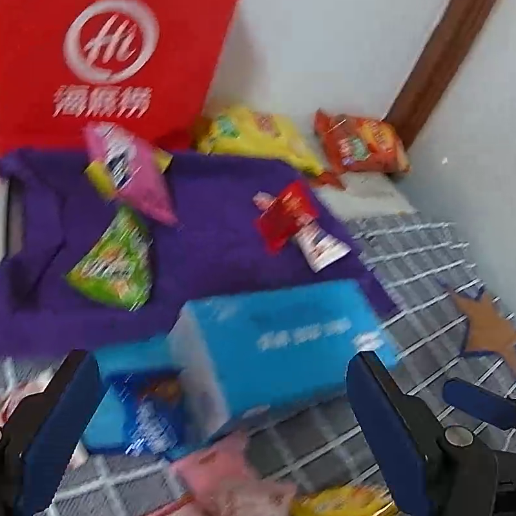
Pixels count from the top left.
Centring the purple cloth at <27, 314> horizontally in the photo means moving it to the right.
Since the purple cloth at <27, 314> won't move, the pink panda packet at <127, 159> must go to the left in the image to meet it.
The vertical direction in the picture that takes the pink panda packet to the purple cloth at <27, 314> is down.
